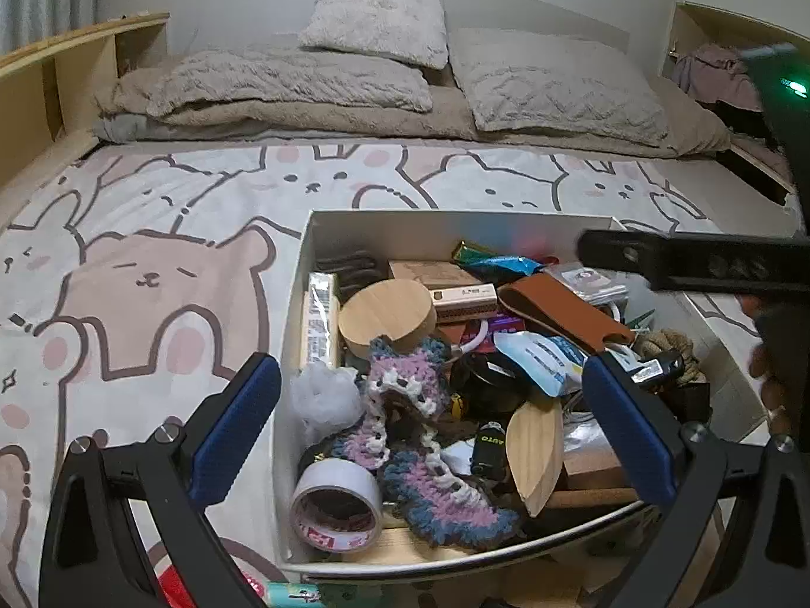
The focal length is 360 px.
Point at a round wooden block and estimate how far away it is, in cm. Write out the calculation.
Position in the image: (397, 309)
Opposite edges: (338, 324), (435, 311)
Span in pixels = √((435 - 338)² + (324 - 311)²) = 98 px
Real span ≈ 6.7 cm
Depth = focal length · real span / span in pixels = 360 · 6.7 / 98 = 24.6 cm
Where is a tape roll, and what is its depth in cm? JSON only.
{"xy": [335, 503], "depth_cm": 15.2}
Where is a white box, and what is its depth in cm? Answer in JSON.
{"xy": [413, 234], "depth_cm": 32.1}
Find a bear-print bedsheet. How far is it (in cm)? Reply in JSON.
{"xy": [122, 298], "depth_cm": 30.5}
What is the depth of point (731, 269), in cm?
9.2
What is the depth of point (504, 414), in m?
0.202
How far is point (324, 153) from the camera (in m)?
0.641
